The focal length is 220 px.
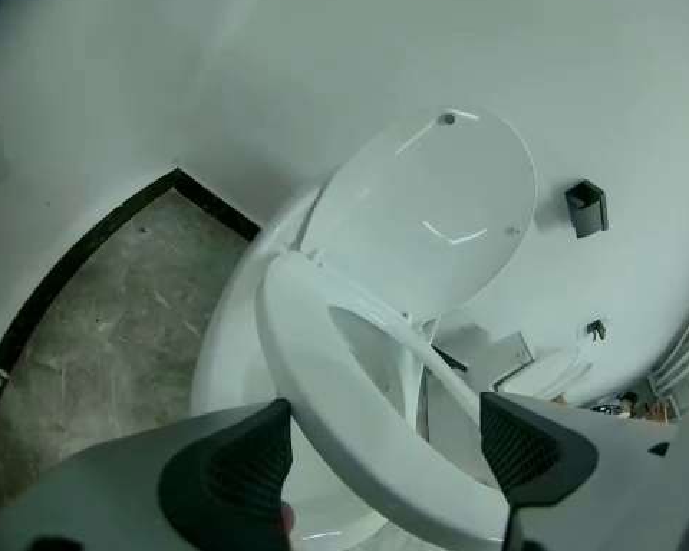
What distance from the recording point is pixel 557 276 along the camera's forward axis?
685 mm

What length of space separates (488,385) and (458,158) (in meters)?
0.92

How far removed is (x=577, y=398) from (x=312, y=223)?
343.4 cm

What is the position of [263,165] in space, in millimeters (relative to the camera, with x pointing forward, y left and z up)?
(654, 261, 344)

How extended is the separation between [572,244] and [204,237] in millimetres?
1401

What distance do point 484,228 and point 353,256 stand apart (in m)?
0.25

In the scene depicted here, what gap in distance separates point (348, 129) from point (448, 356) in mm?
1309

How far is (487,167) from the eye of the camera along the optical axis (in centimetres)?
28.9

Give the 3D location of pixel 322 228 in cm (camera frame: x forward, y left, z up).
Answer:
(35.1, 3.6, 7.5)

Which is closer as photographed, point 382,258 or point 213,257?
point 382,258

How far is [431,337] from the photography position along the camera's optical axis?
452 mm

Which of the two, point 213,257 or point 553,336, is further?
point 553,336

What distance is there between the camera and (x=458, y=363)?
1.24 meters

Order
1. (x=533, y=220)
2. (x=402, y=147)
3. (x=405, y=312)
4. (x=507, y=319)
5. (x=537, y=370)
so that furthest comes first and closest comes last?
(x=507, y=319) > (x=537, y=370) > (x=533, y=220) > (x=405, y=312) > (x=402, y=147)

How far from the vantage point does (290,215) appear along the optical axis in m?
0.32

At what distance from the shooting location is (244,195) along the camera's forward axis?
0.73 m

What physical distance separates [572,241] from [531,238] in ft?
0.67

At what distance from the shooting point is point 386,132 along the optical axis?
10.60 inches

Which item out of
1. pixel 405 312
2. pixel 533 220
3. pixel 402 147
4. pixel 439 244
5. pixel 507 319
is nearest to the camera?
pixel 402 147

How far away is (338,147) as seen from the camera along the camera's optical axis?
0.58 metres

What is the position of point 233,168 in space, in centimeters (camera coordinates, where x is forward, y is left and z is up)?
(67.1, 37.2, 35.1)

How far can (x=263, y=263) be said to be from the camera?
31.5 centimetres
